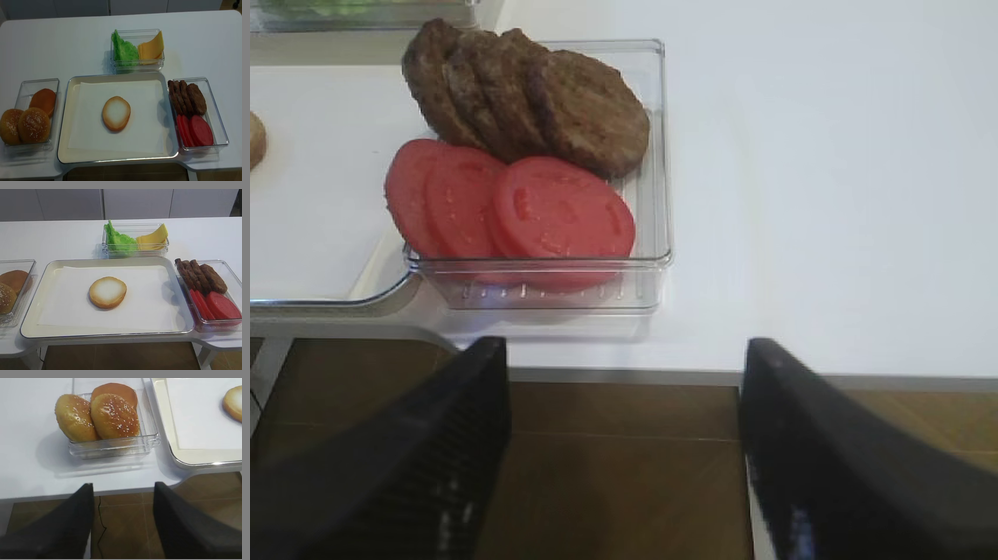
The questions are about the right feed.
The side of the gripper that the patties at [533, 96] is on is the left.
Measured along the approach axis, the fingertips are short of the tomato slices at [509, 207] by 0.19 m.
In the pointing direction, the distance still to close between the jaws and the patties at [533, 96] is 0.24 m.
